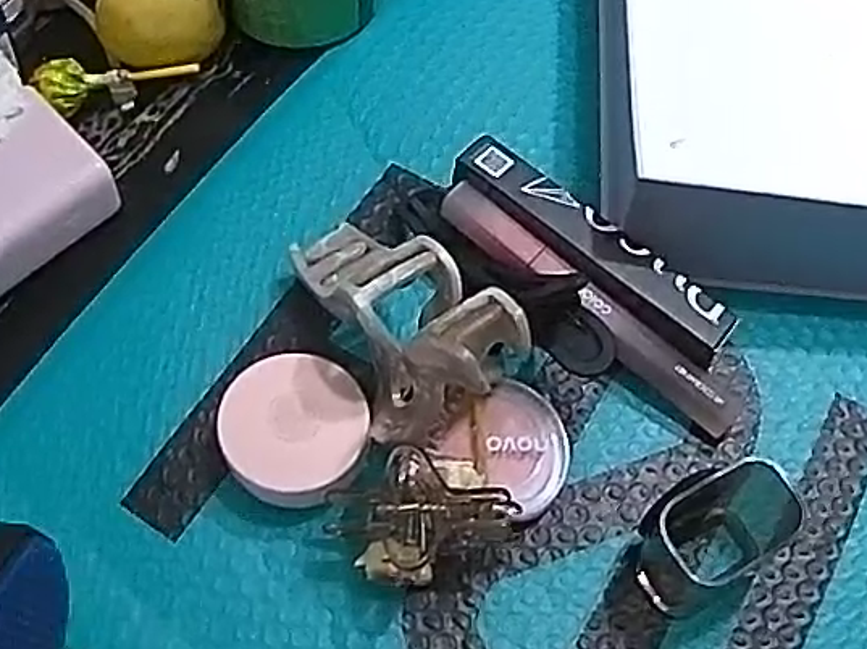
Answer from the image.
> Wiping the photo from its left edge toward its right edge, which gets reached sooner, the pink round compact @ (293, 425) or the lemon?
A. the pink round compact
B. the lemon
B
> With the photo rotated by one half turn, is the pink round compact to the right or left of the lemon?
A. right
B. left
B
